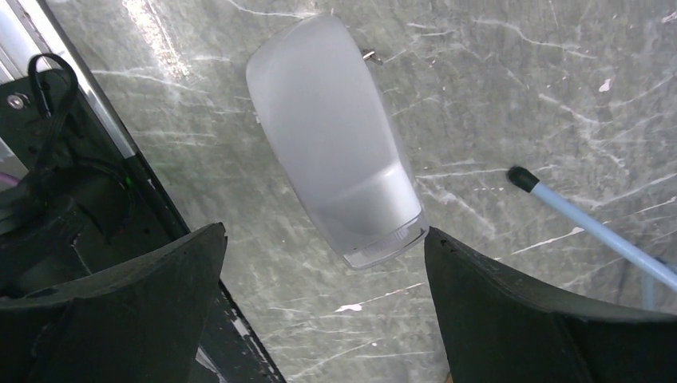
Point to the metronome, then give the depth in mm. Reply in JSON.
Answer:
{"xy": [339, 152], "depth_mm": 125}

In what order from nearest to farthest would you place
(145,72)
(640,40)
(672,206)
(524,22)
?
(145,72) < (524,22) < (640,40) < (672,206)

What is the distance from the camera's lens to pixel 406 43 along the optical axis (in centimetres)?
28.7

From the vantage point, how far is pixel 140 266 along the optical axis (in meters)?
0.094

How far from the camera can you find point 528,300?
2.89 inches

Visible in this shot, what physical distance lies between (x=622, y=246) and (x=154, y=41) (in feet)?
1.413

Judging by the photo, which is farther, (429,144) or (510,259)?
(510,259)

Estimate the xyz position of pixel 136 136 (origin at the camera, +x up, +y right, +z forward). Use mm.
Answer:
(49, -172, 292)

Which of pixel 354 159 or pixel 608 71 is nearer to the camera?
pixel 354 159

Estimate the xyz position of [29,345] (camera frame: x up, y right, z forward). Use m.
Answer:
(-0.025, -0.050, 0.056)

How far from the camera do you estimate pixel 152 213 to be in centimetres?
32.2

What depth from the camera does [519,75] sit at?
0.315 meters

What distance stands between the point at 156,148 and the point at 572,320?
31.8 centimetres

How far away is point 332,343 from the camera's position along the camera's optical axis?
45.4cm

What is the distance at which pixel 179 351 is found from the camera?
107 millimetres

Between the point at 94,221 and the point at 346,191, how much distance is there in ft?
0.734

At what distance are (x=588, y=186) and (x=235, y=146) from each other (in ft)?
1.277

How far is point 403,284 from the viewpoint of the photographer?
1.383 feet
